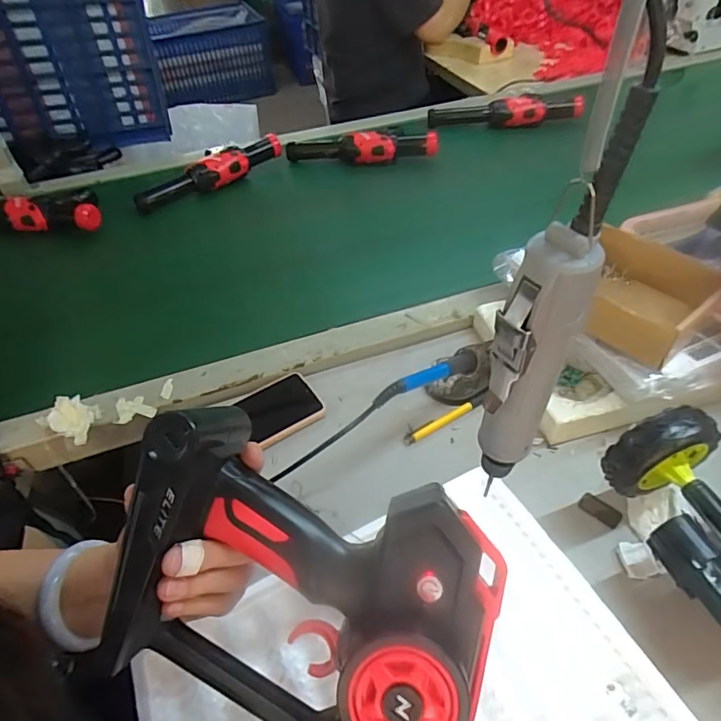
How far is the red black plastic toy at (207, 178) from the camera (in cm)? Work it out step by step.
Edge pixels: (134, 202), (280, 144)
True size parallel to the image plane ≈ 30.5 cm
Size in the image = √((280 − 134)² + (202 − 144)²) = 157 px
Focal length ≈ 500 px
Distance from the camera = focal length × true size / size in the image = 500 × 30.5 / 157 = 97.1 cm
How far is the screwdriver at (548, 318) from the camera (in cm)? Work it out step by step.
Edge pixels: (596, 189), (481, 458)
True size parallel to the image plane ≈ 16.3 cm
Size in the image = √((596 − 481)² + (458 − 189)²) = 293 px
Distance from the camera = focal length × true size / size in the image = 500 × 16.3 / 293 = 27.8 cm
